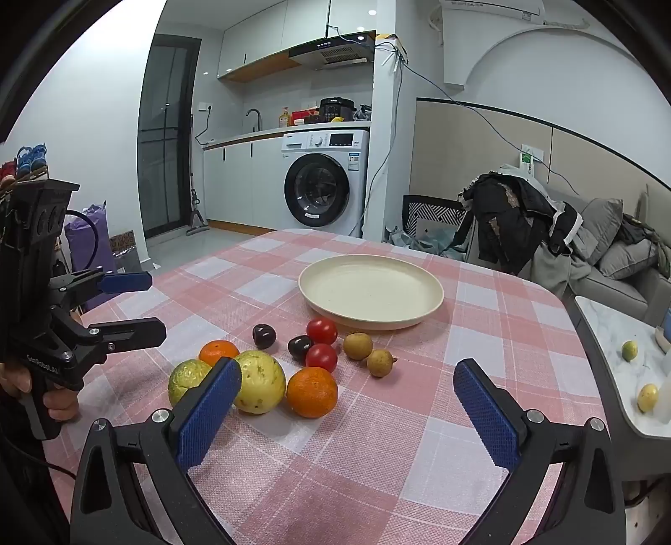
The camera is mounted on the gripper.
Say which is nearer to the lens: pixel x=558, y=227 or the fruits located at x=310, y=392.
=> The fruits located at x=310, y=392.
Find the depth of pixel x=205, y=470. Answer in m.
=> ~0.122m.
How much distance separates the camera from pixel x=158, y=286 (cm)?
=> ~34.3cm.
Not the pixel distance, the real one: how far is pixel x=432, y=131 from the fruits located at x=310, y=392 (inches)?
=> ~74.3in.
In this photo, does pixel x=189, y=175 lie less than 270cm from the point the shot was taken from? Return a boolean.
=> True
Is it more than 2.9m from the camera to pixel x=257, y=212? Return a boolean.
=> False
